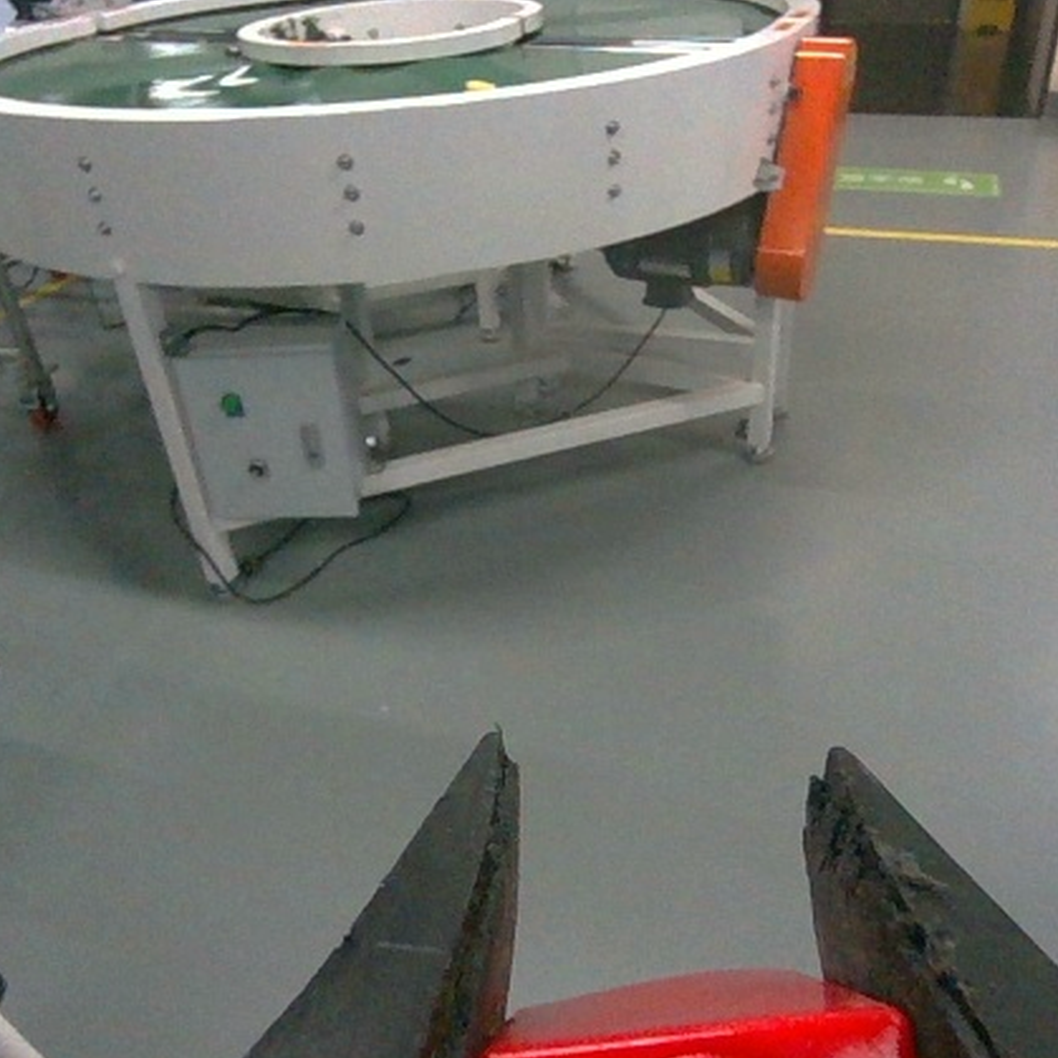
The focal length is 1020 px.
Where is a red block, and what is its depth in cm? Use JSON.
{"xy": [723, 1049], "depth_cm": 7.2}
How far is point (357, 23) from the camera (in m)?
2.234
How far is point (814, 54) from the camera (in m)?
1.684
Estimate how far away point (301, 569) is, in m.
1.914
